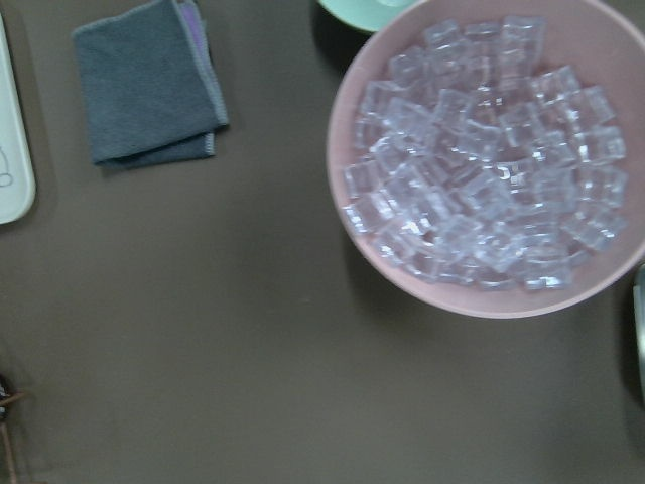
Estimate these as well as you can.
Question: Of the point at (452, 30) and the point at (162, 410), which has the smaller depth?
Answer: The point at (452, 30), by the look of it.

Question: Quick one: the point at (560, 84) or the point at (126, 345), which is farther out from the camera?
Answer: The point at (126, 345) is further away.

Question: What depth does the camera see the point at (439, 439) at?
Answer: Approximately 0.384 metres.

Question: Give an estimate of the distance between the point at (439, 439) and the point at (452, 30).
Answer: approx 0.311 metres

Question: What distance separates the point at (572, 115) from the camera?
Answer: Around 0.304 metres.

Question: In this picture, how far from the camera is the point at (558, 127)?
Answer: That's 0.313 metres.

